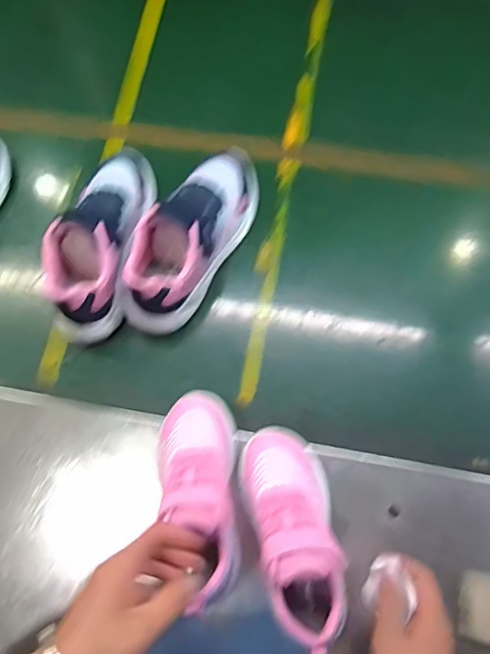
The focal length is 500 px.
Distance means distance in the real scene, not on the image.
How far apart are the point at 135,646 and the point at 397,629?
0.648 feet

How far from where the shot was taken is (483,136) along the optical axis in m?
0.68

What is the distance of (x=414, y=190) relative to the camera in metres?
0.71

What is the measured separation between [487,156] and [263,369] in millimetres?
425

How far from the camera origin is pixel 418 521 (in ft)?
1.67

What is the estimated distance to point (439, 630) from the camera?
37.8cm

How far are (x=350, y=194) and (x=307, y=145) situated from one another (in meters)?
0.10

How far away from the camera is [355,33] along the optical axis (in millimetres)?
659

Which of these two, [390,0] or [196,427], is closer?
[196,427]

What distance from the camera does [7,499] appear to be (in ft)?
1.77

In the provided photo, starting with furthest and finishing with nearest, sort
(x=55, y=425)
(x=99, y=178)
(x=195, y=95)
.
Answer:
1. (x=195, y=95)
2. (x=99, y=178)
3. (x=55, y=425)

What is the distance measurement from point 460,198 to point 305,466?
44.5 centimetres

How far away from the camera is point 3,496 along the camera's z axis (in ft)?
1.78

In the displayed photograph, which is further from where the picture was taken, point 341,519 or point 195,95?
point 195,95

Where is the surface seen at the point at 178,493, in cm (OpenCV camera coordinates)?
(-6.0, 15.0, 45.1)

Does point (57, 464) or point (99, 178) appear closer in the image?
point (57, 464)

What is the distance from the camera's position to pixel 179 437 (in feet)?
1.64

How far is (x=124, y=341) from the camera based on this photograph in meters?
0.61

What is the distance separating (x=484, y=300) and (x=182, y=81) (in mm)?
531

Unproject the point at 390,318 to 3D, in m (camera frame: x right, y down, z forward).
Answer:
(0.221, -0.013, 0.759)

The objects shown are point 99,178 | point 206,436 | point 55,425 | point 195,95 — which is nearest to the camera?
point 206,436

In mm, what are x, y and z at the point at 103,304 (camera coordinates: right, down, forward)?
(-160, -25, 566)

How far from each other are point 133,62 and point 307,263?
38.4 cm
